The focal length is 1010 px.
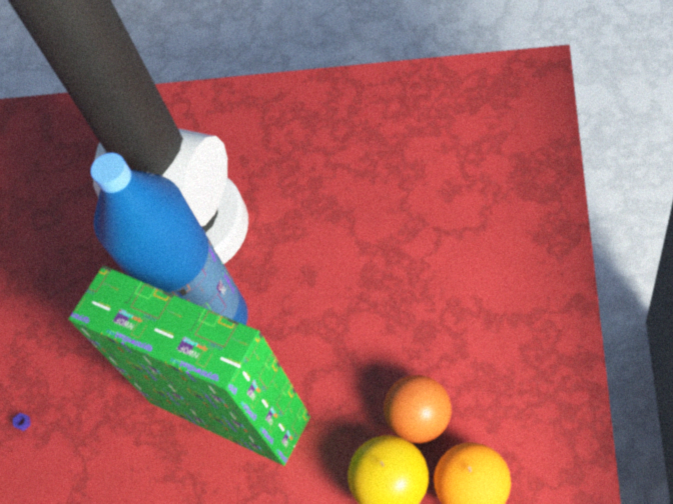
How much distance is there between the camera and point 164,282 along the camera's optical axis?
96.0 cm

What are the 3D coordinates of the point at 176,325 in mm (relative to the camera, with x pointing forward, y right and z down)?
(880, -139, 64)

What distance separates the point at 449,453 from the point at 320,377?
0.590 feet

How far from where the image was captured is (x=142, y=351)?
0.87 meters

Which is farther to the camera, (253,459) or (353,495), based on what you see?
(253,459)

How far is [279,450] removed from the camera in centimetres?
100.8

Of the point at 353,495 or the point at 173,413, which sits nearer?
the point at 353,495

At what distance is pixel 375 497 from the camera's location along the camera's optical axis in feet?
3.09

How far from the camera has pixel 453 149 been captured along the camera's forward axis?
118.2 cm

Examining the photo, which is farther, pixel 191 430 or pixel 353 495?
pixel 191 430

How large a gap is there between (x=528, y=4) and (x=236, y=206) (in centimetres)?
143.3

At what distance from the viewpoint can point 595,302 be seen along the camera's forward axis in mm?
1062

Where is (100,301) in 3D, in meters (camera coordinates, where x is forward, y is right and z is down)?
(0.905, -0.211, 0.044)

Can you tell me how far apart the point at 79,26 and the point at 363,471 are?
47.3 centimetres

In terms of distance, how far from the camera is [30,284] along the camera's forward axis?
47.09 inches

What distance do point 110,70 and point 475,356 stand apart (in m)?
0.47

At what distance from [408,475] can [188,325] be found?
9.90 inches

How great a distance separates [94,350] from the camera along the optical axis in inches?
44.83

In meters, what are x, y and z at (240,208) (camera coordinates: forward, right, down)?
(1.156, -0.109, -0.050)

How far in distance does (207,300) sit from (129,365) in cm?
10.9

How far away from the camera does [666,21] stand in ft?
7.46
